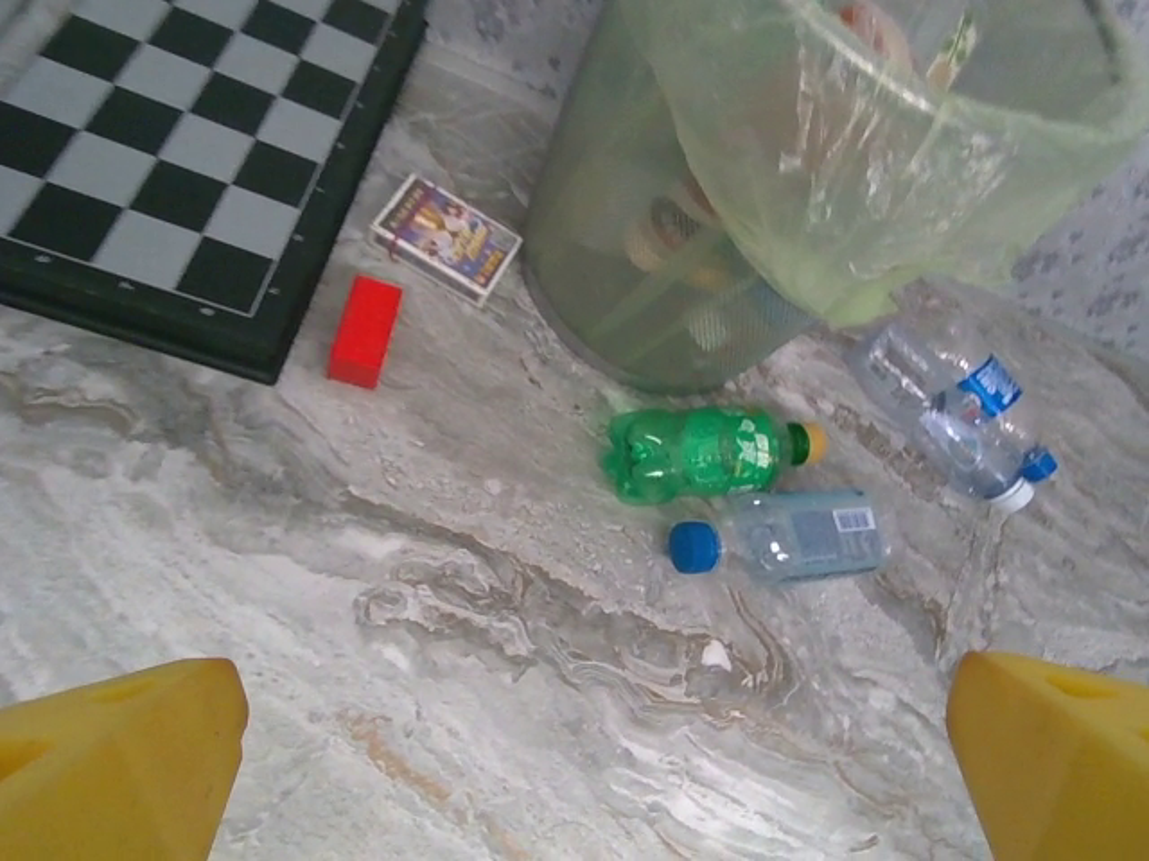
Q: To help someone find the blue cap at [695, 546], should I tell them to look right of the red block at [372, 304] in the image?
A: Yes.
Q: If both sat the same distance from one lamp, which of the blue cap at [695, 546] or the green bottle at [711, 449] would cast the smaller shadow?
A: The blue cap.
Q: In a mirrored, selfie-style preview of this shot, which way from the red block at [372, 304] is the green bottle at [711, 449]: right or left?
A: Left.
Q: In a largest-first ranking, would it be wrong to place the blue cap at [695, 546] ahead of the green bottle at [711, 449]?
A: Yes.
